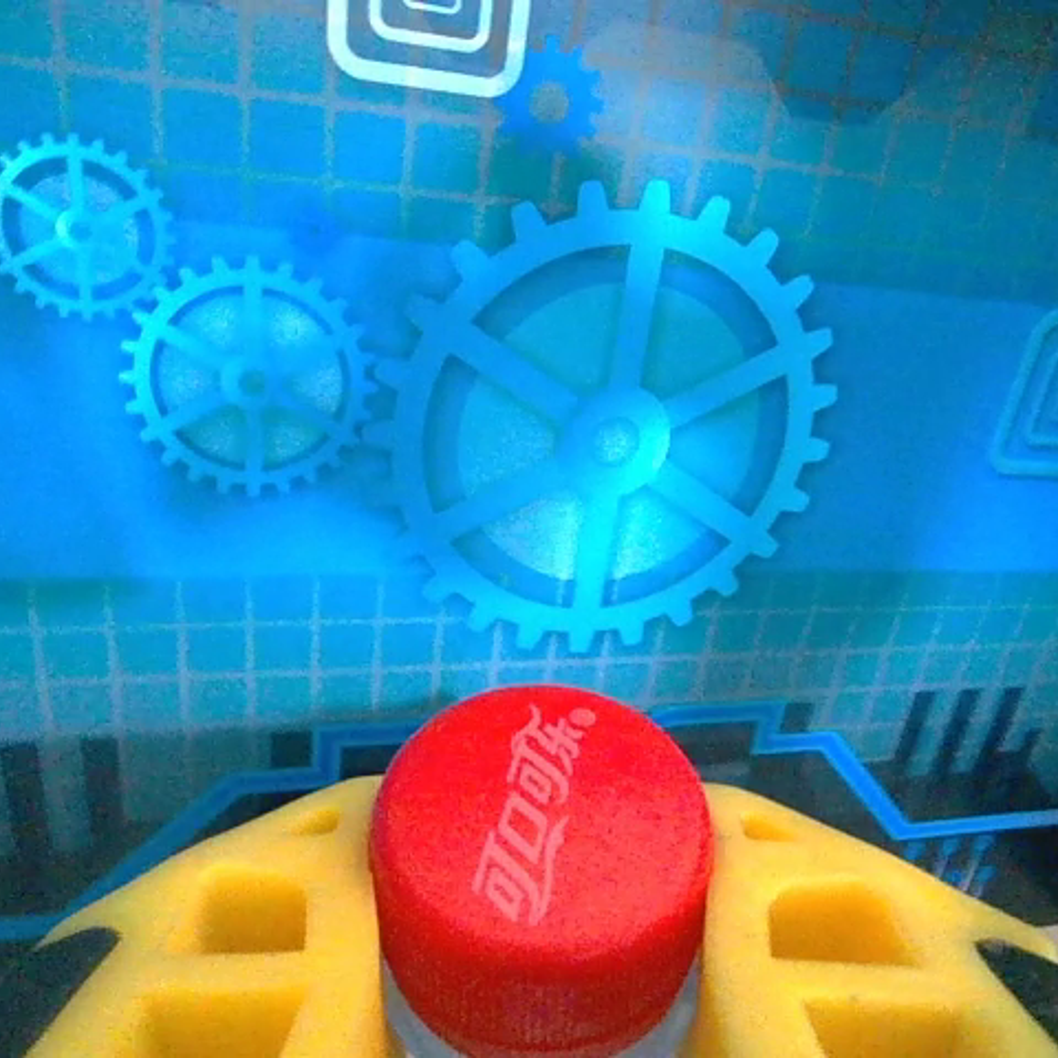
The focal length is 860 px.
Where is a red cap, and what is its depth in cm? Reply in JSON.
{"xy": [541, 858], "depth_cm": 7.8}
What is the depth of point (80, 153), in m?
0.379
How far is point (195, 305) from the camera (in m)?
0.418
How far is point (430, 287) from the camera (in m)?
0.441
